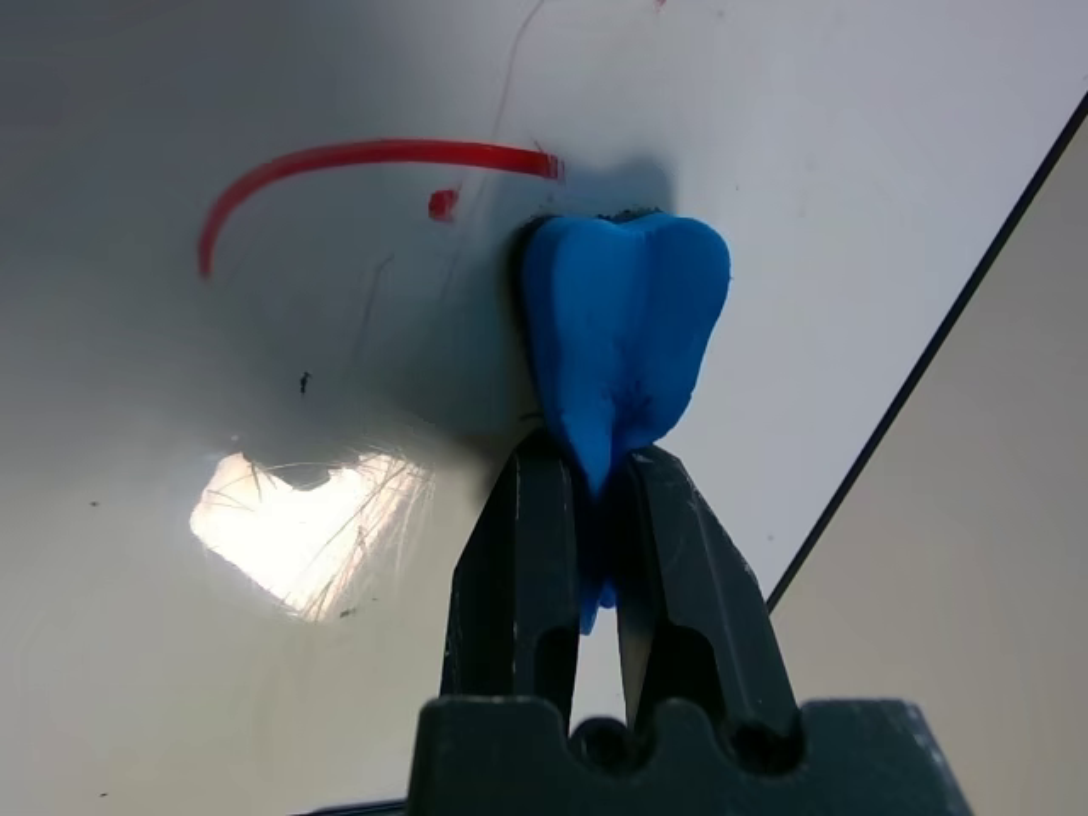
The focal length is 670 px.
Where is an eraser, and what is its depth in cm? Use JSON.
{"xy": [624, 332], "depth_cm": 11.1}
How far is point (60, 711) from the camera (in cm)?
11.8
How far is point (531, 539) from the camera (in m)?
0.094
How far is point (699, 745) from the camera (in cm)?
6.2
